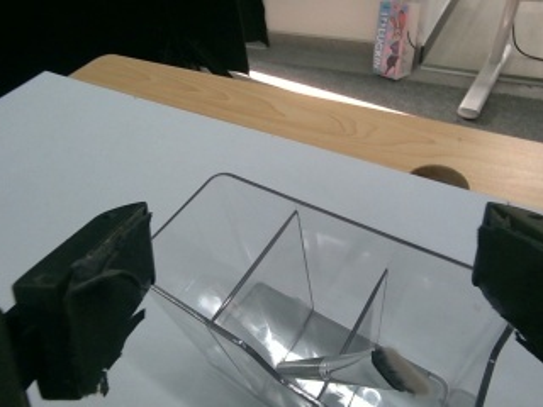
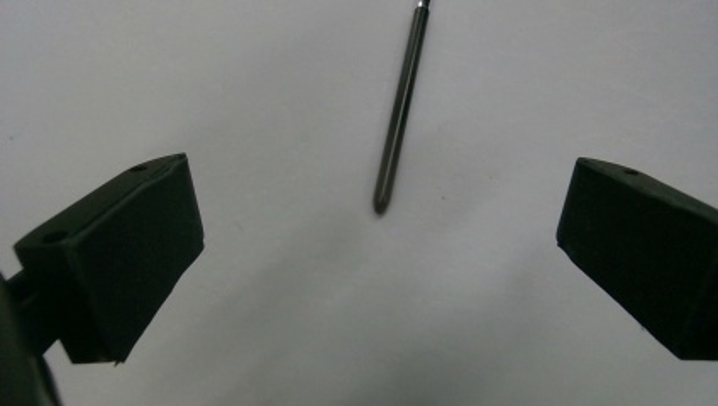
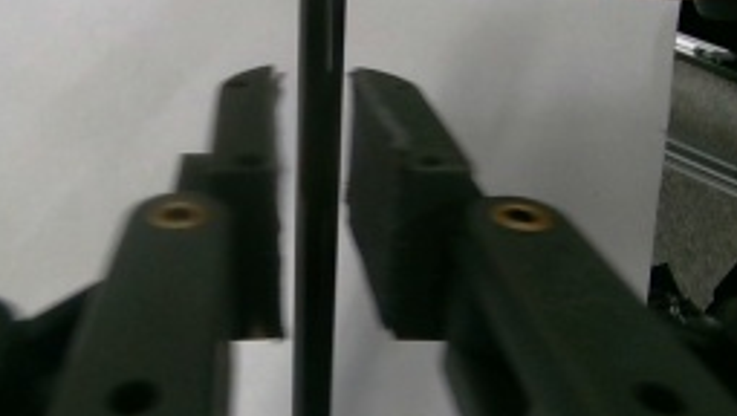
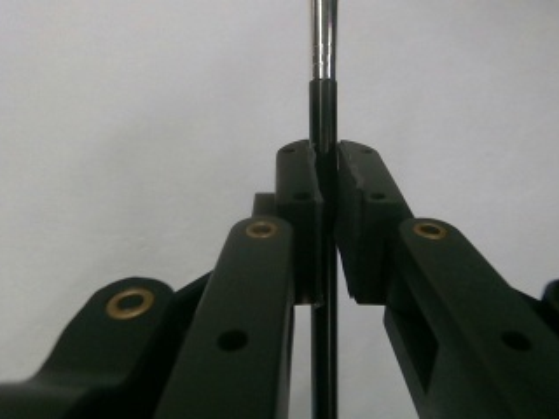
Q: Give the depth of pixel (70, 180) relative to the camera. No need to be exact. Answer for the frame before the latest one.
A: 20 cm.
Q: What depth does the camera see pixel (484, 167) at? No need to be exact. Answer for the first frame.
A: 31 cm.
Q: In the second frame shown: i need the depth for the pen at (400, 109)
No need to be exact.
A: 17 cm.
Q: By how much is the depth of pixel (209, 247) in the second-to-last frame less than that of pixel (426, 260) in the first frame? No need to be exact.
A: 6 cm.
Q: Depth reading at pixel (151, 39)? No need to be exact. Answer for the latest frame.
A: 23 cm.
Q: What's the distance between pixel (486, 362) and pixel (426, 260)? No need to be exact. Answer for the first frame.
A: 4 cm.
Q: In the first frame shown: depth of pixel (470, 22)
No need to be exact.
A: 172 cm.
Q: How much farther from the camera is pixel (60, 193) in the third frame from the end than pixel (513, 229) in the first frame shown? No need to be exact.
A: 8 cm.
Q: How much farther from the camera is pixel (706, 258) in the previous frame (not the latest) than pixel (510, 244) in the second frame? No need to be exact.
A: 116 cm.
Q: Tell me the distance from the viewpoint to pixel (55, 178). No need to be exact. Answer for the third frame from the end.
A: 16 cm.
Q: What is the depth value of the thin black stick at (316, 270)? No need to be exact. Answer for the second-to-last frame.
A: 10 cm.
